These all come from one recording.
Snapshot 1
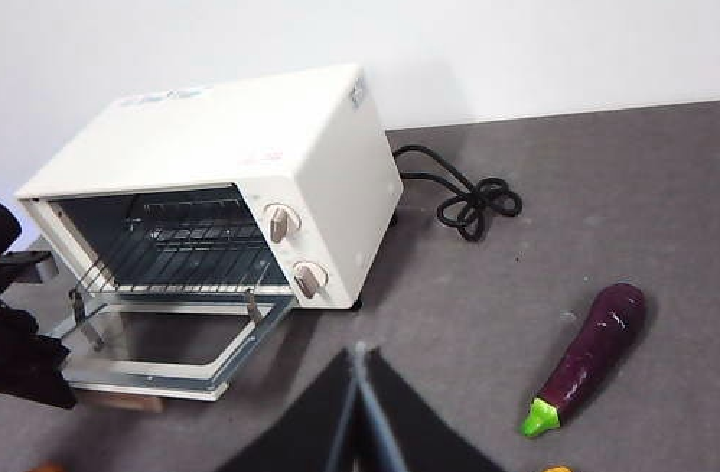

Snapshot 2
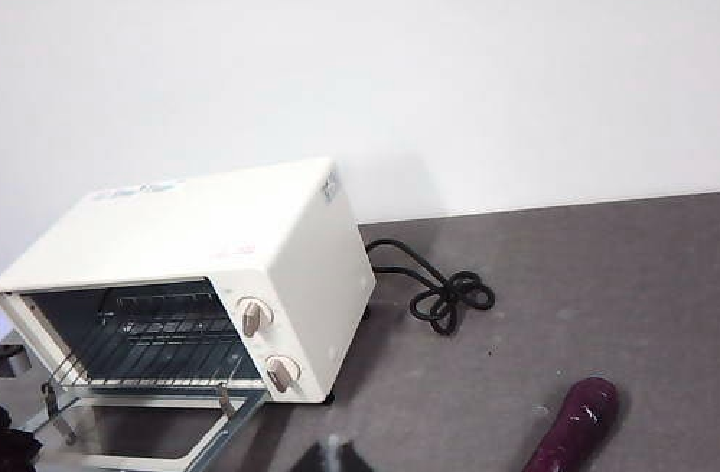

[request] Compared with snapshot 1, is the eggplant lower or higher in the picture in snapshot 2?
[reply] lower
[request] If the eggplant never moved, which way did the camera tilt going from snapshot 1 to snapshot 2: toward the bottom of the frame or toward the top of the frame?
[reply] toward the top of the frame
